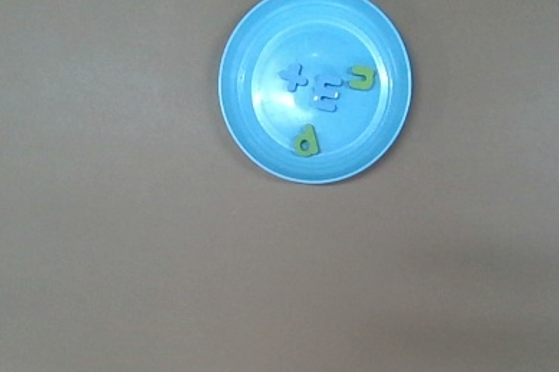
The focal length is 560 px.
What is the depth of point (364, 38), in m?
0.578
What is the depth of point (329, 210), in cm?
61.9
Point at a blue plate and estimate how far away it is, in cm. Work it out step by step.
Pixel: (352, 141)
Opposite edges: (217, 84), (411, 84)
Size in the image = 411 - 217 = 194 px
Actual size ≈ 20.1 cm
Depth = focal length × actual size / size in the image = 560 × 20.1 / 194 = 58.0 cm
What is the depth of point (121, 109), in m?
0.607
